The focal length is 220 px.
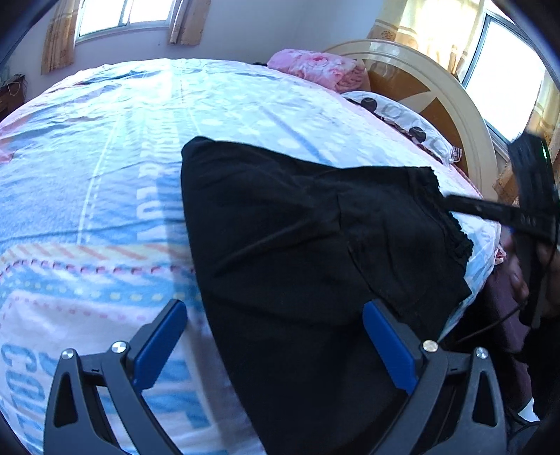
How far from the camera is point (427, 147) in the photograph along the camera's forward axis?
696mm

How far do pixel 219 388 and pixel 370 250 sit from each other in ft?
0.44

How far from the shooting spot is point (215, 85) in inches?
17.14

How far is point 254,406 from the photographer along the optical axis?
3.20 inches

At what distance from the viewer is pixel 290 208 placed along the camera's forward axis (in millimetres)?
136

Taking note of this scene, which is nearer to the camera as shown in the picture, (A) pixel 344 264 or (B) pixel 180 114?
(A) pixel 344 264

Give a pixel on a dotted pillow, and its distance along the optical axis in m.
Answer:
(403, 119), 0.751 m

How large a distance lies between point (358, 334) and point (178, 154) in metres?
0.22

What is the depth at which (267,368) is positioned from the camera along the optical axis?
0.301 feet

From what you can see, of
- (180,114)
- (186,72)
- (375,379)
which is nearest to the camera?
(375,379)

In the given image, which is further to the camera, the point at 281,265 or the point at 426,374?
the point at 281,265

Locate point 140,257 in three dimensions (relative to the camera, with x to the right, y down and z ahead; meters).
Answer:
(-0.089, 0.018, 0.116)

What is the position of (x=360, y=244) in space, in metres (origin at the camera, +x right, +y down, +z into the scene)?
(0.058, 0.012, 0.148)

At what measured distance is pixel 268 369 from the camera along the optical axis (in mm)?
92

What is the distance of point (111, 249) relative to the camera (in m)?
0.11

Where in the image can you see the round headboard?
(452, 101)

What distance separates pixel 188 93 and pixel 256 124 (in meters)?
0.20

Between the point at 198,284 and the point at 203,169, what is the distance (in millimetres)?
82

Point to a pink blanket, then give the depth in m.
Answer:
(319, 70), 0.984 m

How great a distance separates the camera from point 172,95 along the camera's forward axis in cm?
33.2
